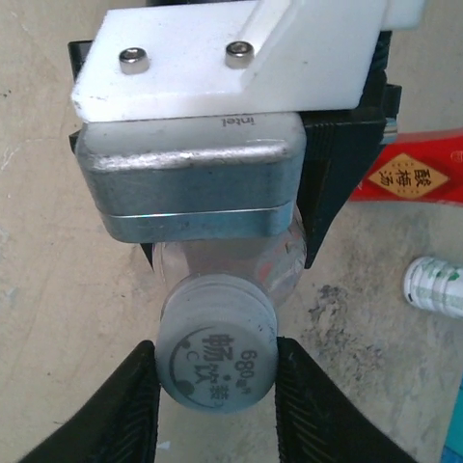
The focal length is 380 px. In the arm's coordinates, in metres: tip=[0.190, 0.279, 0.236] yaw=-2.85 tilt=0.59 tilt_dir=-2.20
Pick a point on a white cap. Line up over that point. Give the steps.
White cap: at (216, 347)
Where the gripper would land: (217, 358)
Error right in the image: about -0.003 m
Error up in the image: about 0.005 m
Image right, in the arm's axes = (cos(yaw), sin(yaw)) = (cos(-2.85), sin(-2.85)) = (-0.958, -0.287)
Image up, in the arm's axes = (-sin(yaw), cos(yaw)) = (0.287, -0.958)
Move = error right * image right + error up * image up = -0.003 * (-0.958, -0.287) + 0.005 * (0.287, -0.958) = (0.004, -0.004) m
Goal = tip + move = (0.190, 0.279) + (0.004, -0.004) = (0.194, 0.275) m
Distance to move = sqrt(0.004^2 + (-0.004)^2) = 0.006 m
Lined up to begin with (within 0.02 m)? 0.006 < 0.02, so yes
